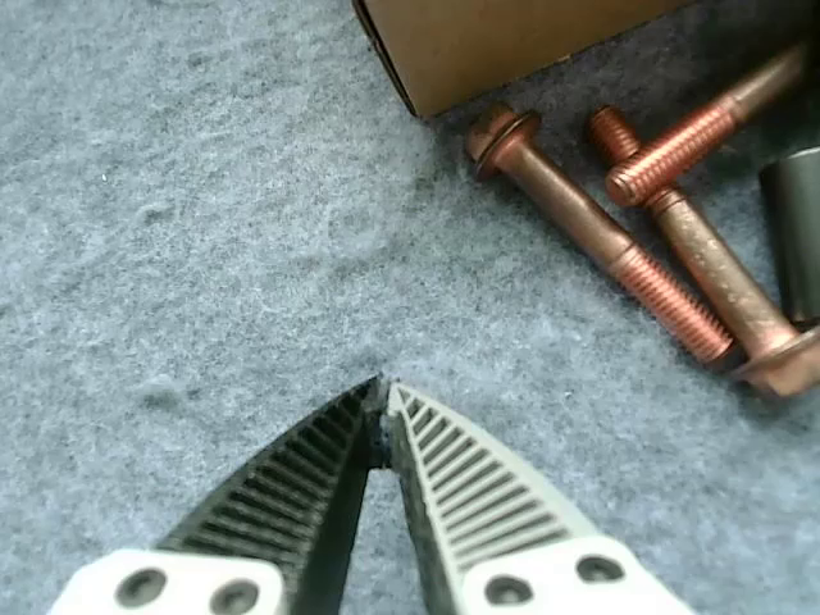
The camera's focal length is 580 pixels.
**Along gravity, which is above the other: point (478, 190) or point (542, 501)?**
point (542, 501)

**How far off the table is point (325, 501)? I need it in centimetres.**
~4.9 centimeters

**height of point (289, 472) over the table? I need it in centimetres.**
~4.5 centimeters

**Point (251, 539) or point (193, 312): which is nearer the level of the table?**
point (193, 312)

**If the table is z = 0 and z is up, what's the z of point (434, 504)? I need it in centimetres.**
~4.6 centimeters

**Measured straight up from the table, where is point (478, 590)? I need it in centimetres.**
~6.3 centimeters

